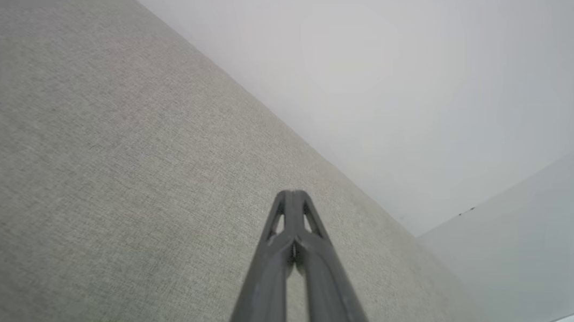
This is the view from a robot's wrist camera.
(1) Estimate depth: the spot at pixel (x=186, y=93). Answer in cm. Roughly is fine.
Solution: The spot at pixel (x=186, y=93) sits about 30 centimeters away.
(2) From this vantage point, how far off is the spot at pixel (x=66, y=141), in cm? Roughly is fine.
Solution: Estimated at 18 centimeters.
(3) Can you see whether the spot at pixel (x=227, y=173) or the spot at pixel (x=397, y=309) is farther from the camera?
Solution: The spot at pixel (x=397, y=309) lies farther out.
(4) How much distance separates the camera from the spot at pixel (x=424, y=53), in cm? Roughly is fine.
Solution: Around 53 centimeters.
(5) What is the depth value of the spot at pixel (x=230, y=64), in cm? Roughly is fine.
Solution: Around 57 centimeters.
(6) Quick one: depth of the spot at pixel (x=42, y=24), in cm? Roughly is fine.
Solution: Roughly 23 centimeters.
